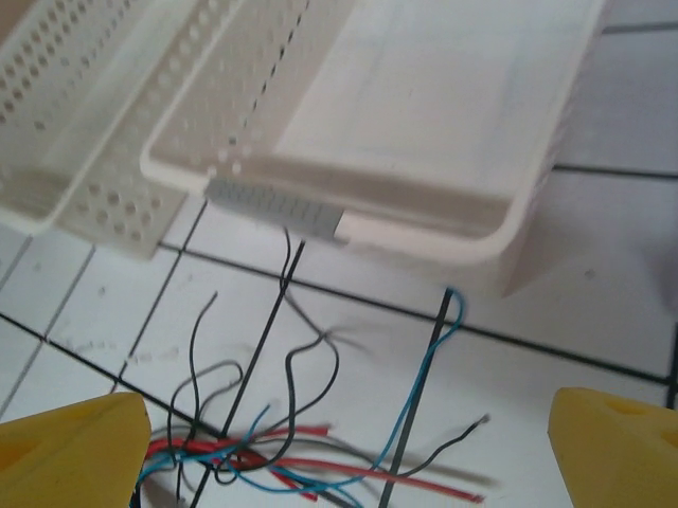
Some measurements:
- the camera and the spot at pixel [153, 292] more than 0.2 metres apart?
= Yep.
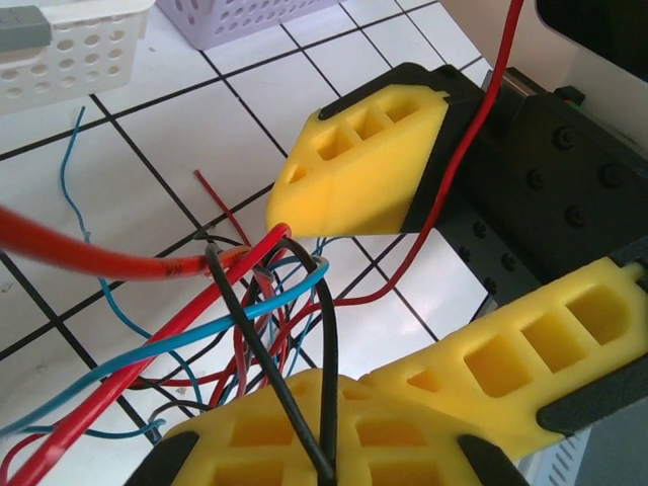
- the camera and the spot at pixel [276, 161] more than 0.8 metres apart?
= Nope.
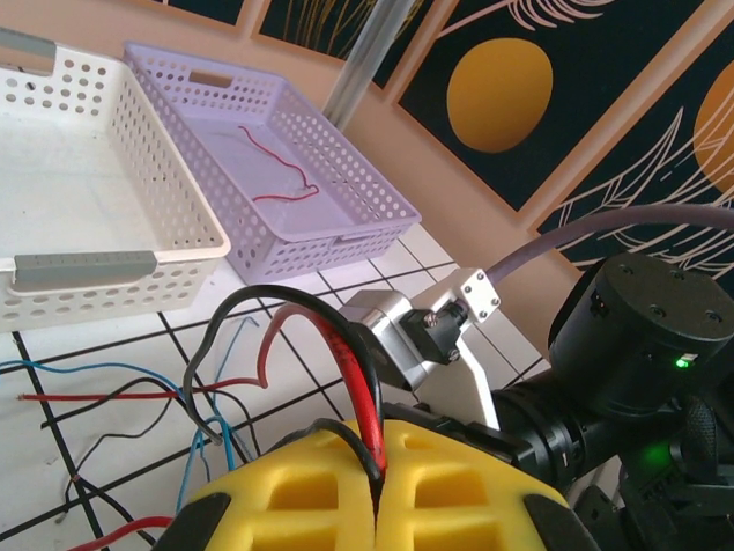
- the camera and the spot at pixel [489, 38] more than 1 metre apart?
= Nope.
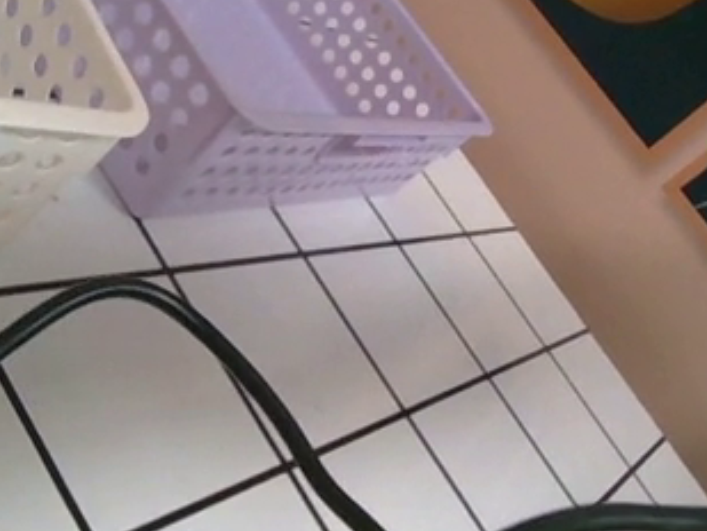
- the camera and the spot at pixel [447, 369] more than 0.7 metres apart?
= Nope.
